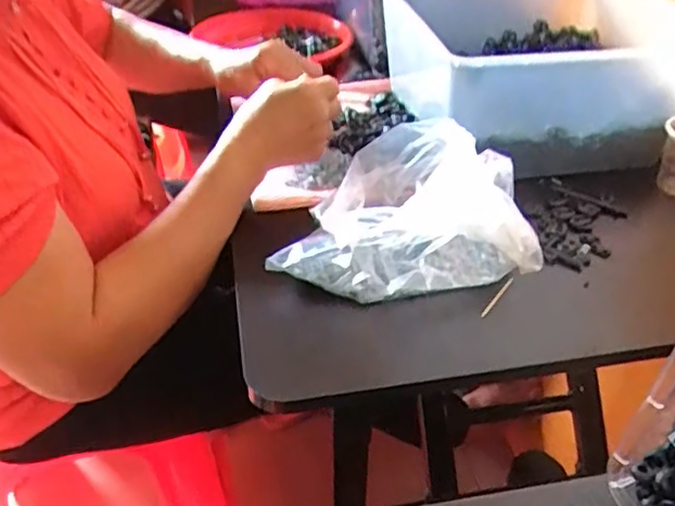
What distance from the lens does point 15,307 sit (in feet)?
1.660

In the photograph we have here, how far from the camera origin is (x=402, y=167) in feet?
1.980

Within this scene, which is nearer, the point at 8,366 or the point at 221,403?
the point at 8,366

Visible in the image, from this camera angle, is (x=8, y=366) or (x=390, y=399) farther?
(x=8, y=366)

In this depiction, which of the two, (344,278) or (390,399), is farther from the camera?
(344,278)

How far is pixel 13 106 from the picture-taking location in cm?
49.4

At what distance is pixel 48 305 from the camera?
20.24 inches

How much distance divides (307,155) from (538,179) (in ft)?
0.807

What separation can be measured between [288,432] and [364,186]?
931 mm

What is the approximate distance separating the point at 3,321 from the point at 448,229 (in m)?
0.359

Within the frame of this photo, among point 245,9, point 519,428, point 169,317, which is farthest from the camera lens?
point 245,9

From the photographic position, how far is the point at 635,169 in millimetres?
688

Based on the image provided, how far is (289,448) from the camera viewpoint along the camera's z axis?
1405 millimetres

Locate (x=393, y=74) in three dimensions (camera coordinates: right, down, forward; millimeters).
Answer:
(73, -233, 829)

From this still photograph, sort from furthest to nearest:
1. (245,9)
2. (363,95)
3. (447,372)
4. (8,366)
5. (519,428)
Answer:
(245,9)
(363,95)
(519,428)
(8,366)
(447,372)

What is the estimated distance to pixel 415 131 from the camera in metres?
0.597

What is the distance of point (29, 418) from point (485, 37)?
2.363ft

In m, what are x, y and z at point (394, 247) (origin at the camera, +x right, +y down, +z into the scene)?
(0.045, -0.005, 0.505)

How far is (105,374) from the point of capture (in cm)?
54.8

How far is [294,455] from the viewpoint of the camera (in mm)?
1415

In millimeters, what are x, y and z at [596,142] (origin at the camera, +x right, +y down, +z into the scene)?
(268, -114, 659)

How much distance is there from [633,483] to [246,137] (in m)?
0.415

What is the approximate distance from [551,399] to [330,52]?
588 mm
